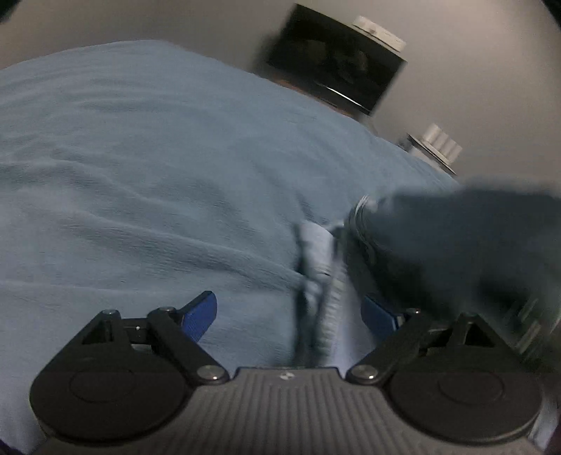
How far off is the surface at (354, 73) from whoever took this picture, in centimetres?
143.7 cm

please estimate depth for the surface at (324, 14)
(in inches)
47.3 in

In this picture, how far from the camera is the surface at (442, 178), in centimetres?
97.7 cm

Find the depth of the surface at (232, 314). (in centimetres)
21.9 cm

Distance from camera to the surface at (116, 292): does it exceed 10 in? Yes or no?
no

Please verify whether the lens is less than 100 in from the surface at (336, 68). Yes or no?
yes

